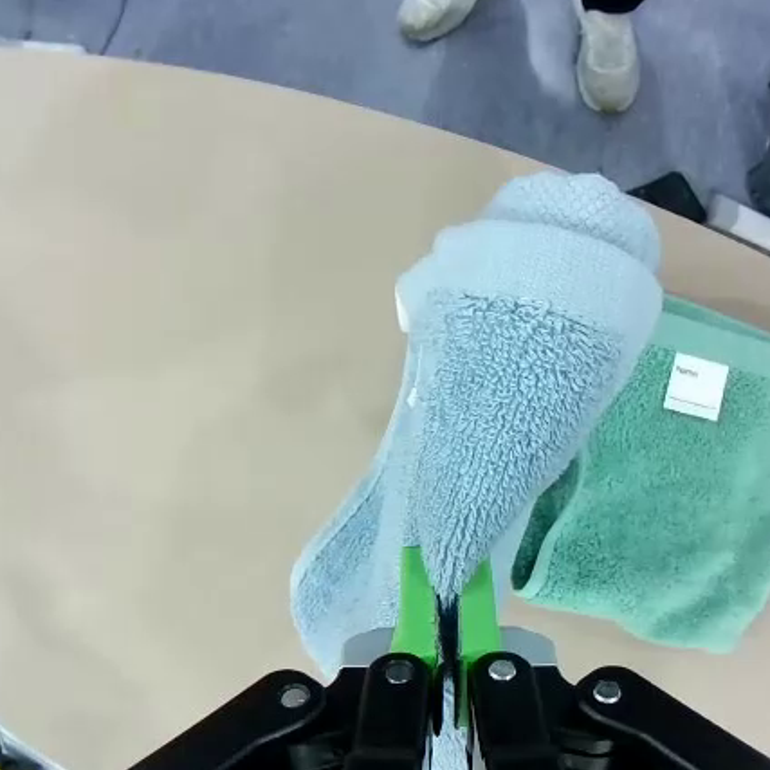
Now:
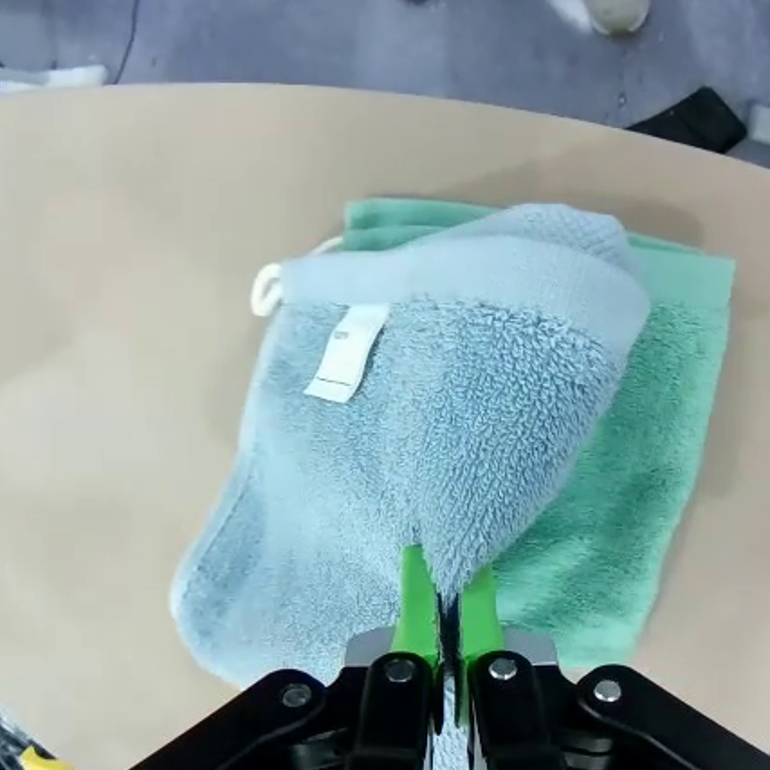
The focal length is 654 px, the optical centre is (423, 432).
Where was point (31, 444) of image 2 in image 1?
[137, 440]
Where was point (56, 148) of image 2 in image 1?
[234, 139]
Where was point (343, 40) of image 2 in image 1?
[341, 69]
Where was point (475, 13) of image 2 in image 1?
[474, 67]
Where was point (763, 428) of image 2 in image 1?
out of view
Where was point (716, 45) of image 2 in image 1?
[690, 136]
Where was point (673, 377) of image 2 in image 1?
out of view
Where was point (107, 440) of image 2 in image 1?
[254, 446]
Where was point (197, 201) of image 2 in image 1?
[416, 234]
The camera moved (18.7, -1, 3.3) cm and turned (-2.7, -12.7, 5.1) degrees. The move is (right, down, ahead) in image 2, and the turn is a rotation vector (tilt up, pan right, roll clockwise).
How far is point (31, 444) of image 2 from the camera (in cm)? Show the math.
Same point in image 1: (137, 440)
Lens distortion: too large to triangulate
Depth by eye ≈ 41.7 cm
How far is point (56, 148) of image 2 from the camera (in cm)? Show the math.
Same point in image 1: (234, 139)
Lens distortion: too large to triangulate
Depth by eye ≈ 35.2 cm
